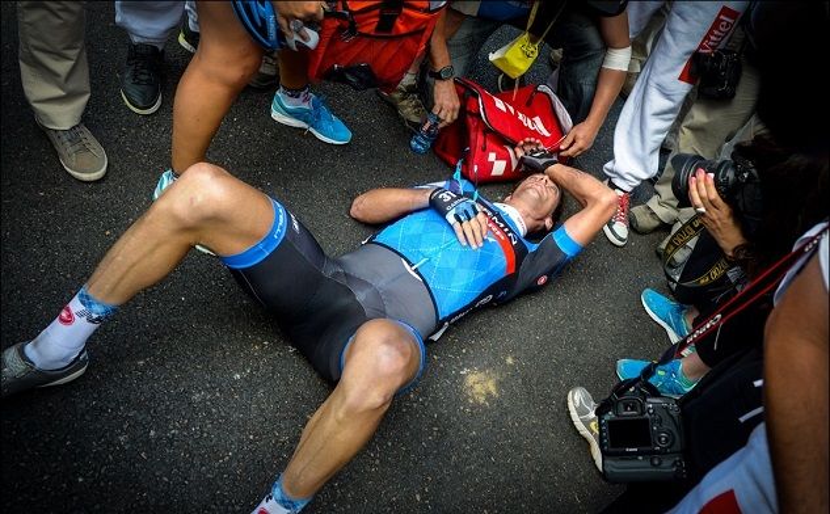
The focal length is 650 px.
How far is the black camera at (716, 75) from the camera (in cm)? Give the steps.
Edges: (718, 49), (718, 102)
True span ≈ 22.7 cm
Span in pixels = 102 - 49 = 53 px
Depth = focal length * true span / span in pixels = 650 * 22.7 / 53 = 278.4 cm
